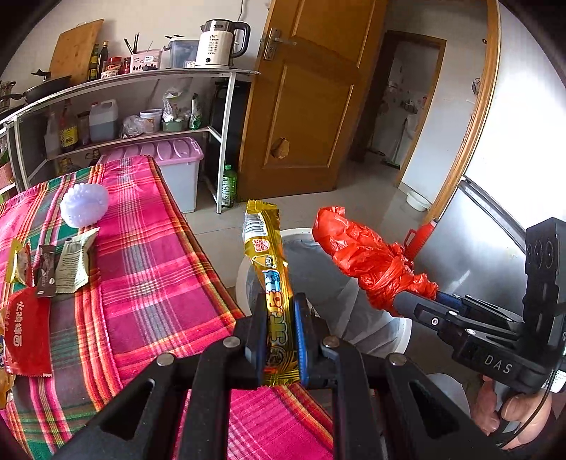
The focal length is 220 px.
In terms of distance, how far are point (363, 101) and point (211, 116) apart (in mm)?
986

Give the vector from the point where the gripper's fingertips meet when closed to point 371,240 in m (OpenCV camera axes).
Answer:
(0.071, -0.037, 0.027)

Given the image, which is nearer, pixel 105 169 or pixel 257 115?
pixel 105 169

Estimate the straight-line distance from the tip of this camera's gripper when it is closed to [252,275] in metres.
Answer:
0.153

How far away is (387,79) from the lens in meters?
1.981

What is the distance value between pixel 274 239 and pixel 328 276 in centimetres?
27.0

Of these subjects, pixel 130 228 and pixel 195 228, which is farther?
pixel 195 228

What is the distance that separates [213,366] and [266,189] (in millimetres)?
1268

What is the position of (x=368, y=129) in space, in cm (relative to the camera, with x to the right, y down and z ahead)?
(116.9, -150.4, 242.1)

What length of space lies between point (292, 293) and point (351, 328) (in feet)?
1.005

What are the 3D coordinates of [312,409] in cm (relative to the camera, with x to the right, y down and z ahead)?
(2.3, 11.7, 11.9)

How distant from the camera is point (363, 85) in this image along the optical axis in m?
1.063

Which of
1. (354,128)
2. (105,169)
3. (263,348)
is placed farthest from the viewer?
(354,128)

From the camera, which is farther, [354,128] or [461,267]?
[354,128]

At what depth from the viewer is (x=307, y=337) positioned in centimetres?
8.3

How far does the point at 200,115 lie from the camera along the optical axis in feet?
3.174

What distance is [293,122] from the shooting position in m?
1.057

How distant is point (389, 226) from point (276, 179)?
0.880m

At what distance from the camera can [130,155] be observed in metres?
0.795

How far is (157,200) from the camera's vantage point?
26.1 cm

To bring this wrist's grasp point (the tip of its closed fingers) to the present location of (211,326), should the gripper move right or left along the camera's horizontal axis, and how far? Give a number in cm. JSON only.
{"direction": "left", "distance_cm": 5.3}

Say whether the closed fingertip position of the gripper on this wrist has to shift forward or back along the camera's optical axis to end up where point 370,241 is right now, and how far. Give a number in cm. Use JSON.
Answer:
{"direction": "forward", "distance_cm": 2.7}

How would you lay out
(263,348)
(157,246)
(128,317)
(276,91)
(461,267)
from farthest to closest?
(276,91) > (461,267) > (157,246) > (128,317) > (263,348)

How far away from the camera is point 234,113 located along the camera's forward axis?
38.81 inches

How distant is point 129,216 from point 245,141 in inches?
35.81

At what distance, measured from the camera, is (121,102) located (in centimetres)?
75.9

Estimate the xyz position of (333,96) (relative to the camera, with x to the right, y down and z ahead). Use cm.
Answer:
(31.6, -86.5, 104.3)
